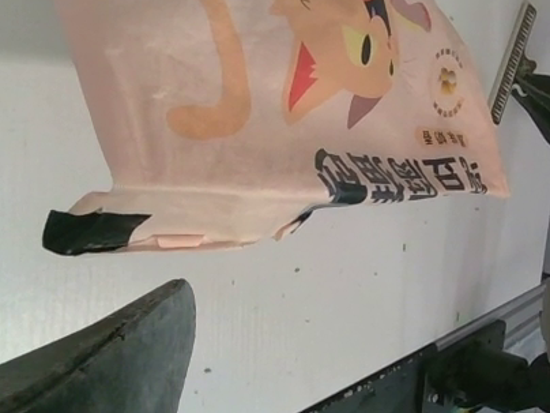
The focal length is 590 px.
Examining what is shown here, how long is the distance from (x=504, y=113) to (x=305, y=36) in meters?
0.443

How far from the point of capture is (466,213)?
1.896 ft

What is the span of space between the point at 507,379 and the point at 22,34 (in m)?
0.509

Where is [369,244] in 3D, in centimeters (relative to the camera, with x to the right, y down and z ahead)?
(7.6, 3.0, 46.0)

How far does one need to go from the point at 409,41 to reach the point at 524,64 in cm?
38.7

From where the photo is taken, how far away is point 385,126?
27.0 centimetres

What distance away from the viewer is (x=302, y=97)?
9.08 inches

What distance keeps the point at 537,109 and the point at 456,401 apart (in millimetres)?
322

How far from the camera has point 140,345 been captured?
0.389ft

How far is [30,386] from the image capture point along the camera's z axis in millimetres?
87

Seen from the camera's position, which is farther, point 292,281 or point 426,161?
point 292,281

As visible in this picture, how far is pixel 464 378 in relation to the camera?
588 mm

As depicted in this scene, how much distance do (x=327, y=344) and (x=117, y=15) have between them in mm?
316

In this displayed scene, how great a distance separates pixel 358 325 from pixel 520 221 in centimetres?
33.9

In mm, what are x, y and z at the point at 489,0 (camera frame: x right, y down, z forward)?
(206, -198, 540)

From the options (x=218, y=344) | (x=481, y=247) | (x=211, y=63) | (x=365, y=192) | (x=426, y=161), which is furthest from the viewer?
(x=481, y=247)

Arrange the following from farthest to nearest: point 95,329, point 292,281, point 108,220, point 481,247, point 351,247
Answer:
point 481,247
point 351,247
point 292,281
point 108,220
point 95,329

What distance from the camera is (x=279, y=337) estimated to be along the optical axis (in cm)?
39.8

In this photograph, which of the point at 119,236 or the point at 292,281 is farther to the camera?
the point at 292,281

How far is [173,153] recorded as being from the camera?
0.570 ft

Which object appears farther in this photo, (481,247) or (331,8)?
(481,247)

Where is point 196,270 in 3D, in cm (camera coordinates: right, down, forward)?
(-4.2, 3.6, 33.8)

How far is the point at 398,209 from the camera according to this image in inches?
18.91
